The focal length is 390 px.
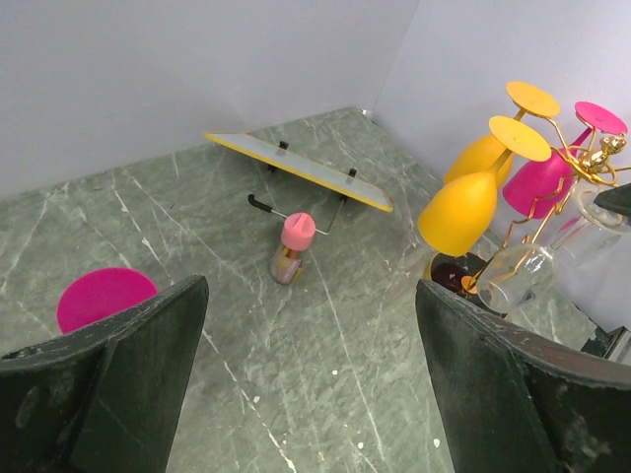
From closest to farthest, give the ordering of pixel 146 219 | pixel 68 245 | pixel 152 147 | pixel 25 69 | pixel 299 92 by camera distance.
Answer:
pixel 25 69 < pixel 68 245 < pixel 146 219 < pixel 152 147 < pixel 299 92

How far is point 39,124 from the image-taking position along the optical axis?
518 mm

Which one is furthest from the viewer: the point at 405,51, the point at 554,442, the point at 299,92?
the point at 405,51

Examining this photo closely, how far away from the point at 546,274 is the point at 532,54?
1.437 feet

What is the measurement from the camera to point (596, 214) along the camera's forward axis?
1.252 feet

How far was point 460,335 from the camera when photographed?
11.0 centimetres

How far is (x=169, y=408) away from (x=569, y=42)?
2.559 ft

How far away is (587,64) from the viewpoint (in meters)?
0.62

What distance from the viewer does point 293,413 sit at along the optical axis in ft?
1.57

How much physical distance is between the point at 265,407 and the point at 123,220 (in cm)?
35.0

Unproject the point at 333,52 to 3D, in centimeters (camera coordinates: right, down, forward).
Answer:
(3.8, -37.0, 76.3)

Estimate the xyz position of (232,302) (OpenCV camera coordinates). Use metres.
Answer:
(-0.117, 0.090, 0.551)

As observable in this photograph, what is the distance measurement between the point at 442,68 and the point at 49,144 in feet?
2.39

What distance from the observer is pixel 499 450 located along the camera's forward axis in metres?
0.09

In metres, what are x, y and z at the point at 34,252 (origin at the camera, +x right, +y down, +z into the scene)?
(-0.382, 0.019, 0.520)

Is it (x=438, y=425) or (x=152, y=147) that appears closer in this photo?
(x=438, y=425)

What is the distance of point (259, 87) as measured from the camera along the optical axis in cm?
71.8

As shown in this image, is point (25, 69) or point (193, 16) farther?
point (193, 16)

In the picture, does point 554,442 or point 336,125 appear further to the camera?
point 336,125

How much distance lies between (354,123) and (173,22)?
482 mm

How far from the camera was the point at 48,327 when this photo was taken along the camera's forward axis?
0.47 m

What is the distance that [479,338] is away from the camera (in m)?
0.10

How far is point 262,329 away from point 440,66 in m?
0.65
